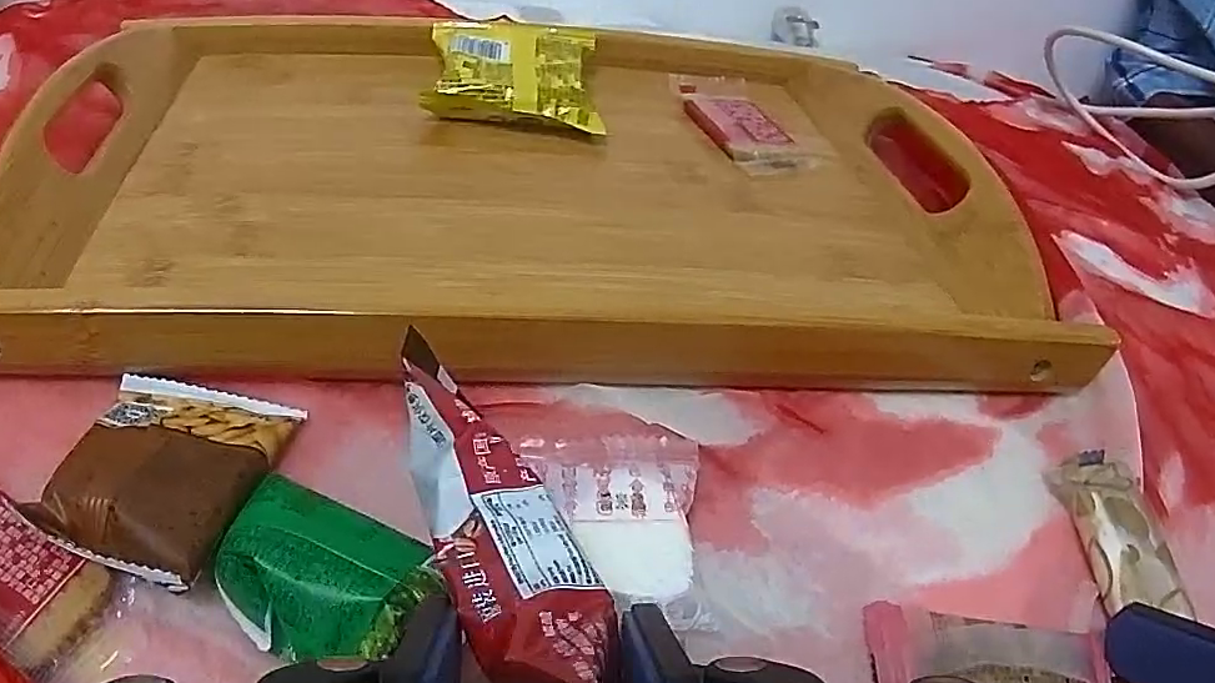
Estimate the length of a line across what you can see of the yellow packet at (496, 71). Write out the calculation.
True size: about 6.3 cm
Edges: (440, 63), (590, 86)
Apparent size = sqrt((590 - 440)^2 + (86 - 63)^2) = 152 px
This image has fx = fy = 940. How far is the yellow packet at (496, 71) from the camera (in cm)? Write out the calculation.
Depth = focal length * true size / apparent size = 940 * 6.3 / 152 = 39.0 cm
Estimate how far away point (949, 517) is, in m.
0.24
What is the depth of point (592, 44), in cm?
42.0
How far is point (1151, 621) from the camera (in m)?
0.18
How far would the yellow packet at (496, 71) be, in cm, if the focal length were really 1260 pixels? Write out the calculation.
Depth = focal length * true size / apparent size = 1260 * 6.3 / 152 = 52.2 cm
